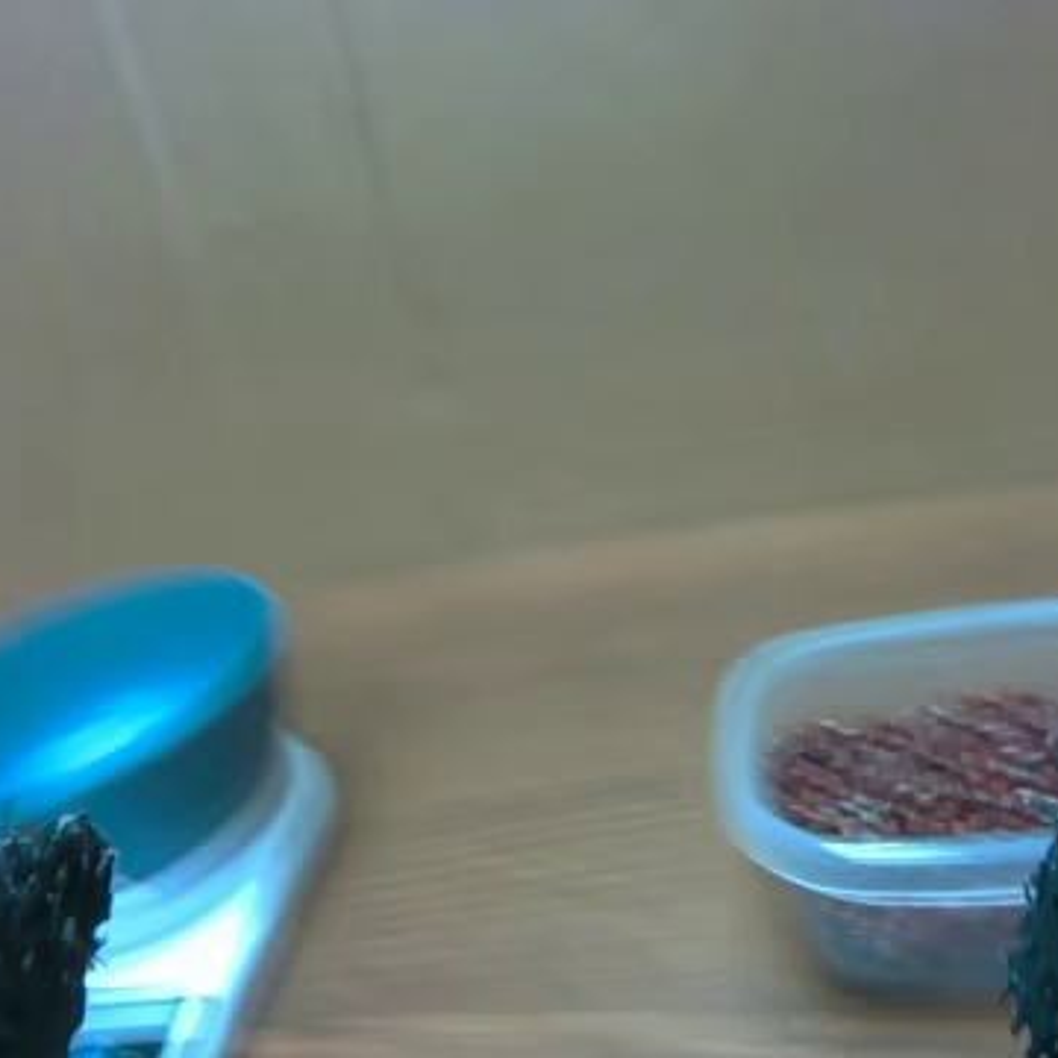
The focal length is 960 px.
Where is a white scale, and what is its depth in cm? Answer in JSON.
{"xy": [195, 930], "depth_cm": 34.4}
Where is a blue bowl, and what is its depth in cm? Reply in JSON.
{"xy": [92, 709], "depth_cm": 44.5}
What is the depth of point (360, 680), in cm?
53.3
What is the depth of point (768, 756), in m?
0.329
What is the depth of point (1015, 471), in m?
0.597
